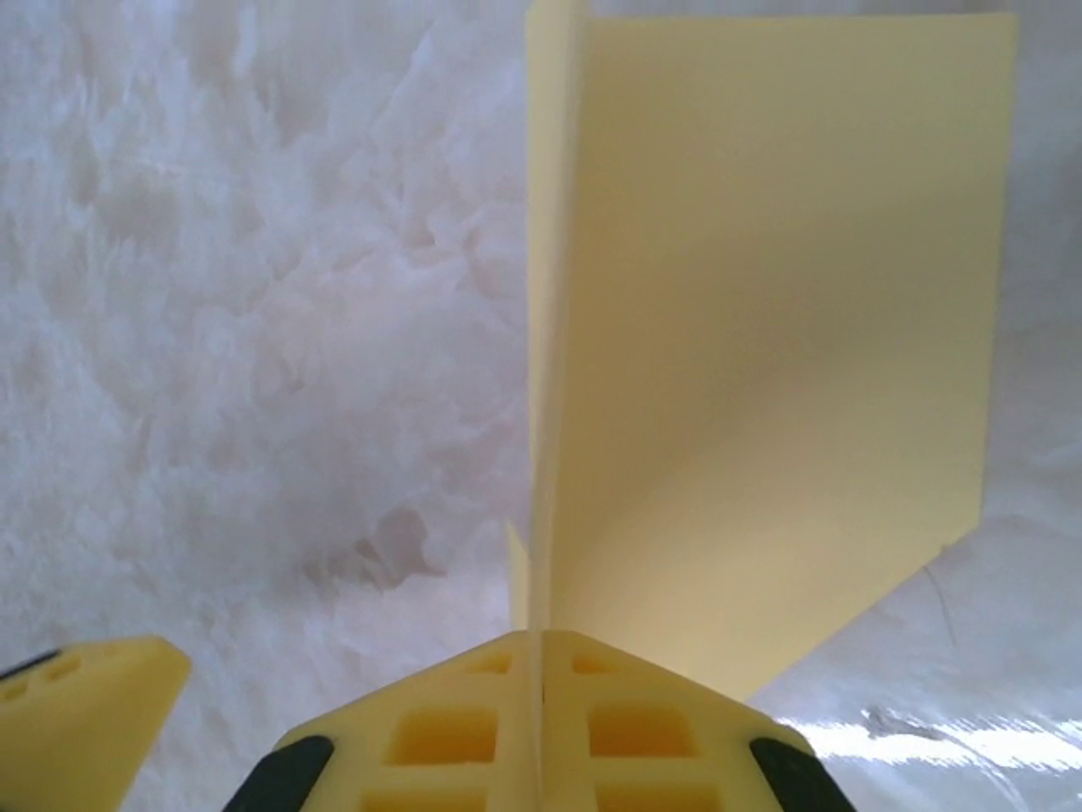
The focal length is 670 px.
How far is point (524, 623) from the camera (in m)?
0.209
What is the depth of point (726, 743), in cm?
6.1
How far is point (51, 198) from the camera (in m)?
0.363
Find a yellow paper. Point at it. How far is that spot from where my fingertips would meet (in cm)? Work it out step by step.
Where the fingertips would meet: at (546, 664), depth: about 9.3 cm
Yellow paper: at (761, 418), depth: about 15.9 cm
Forward = object depth - fingertip depth = 15.9 - 9.3 = 6.6 cm
Right of the fingertips: about 5.2 cm
Down from the fingertips: about -3.4 cm
Distance = sqrt(forward^2 + right^2 + down^2) = sqrt(6.6^2 + 5.2^2 + (-3.4)^2) = 9.1 cm
